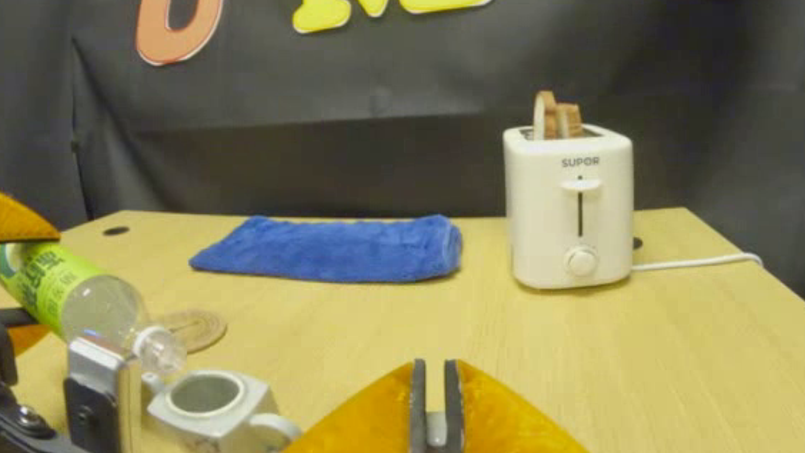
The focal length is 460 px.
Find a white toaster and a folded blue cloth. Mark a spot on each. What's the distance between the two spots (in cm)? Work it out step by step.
White toaster: pixel (568, 205), depth ≈ 41.2 cm
Folded blue cloth: pixel (328, 247), depth ≈ 55.8 cm
Offset in the image plane ≈ 27.4 cm
Depth offset = 55.8 − 41.2 = 14.6 cm
Distance = √(offset in the image plane² + depth offset²) = √(27.4² + 14.6²) = 31.0 cm
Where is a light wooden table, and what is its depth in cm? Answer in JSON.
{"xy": [667, 382], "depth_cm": 25.2}
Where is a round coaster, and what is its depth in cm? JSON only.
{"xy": [193, 330], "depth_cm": 35.7}
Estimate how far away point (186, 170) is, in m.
0.855
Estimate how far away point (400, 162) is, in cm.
71.2
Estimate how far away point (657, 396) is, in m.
0.238
